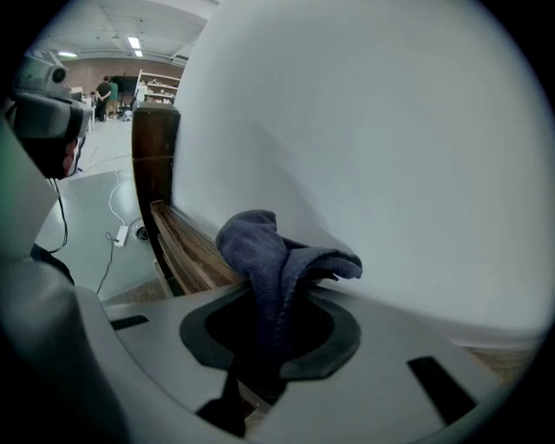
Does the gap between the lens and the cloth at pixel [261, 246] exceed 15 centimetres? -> No
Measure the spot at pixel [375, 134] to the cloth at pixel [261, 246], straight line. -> 13.3 centimetres
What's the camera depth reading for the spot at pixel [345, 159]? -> 10.3 centimetres
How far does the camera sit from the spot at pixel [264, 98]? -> 13.0 centimetres
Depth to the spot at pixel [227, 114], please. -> 17.3 centimetres
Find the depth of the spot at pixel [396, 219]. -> 8.9 centimetres
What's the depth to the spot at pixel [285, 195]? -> 14.9 centimetres
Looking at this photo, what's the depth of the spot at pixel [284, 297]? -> 8.8 centimetres
